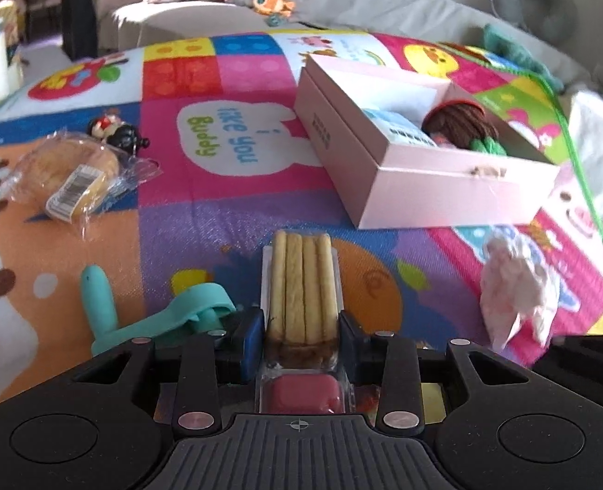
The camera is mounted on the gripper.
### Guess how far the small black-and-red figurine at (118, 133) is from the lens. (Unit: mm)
226

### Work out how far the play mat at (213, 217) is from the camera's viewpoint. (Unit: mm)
221

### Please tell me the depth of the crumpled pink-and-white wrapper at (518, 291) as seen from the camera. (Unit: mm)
168

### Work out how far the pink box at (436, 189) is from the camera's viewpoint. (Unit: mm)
225

